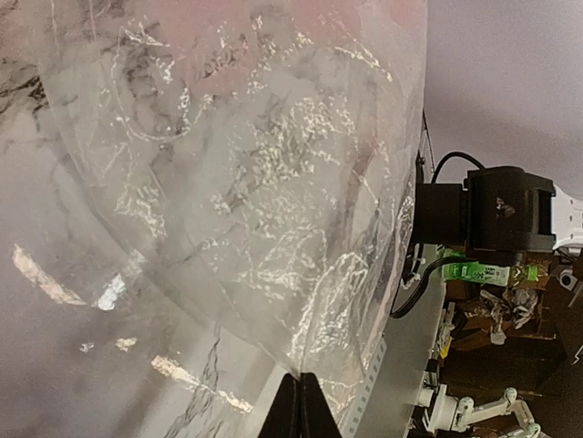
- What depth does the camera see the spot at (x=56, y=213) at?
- 0.064 m
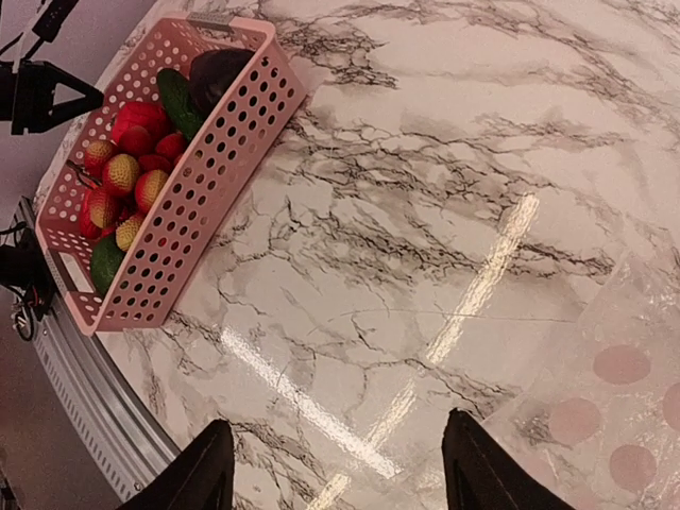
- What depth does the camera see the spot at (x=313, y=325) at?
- 0.271 m
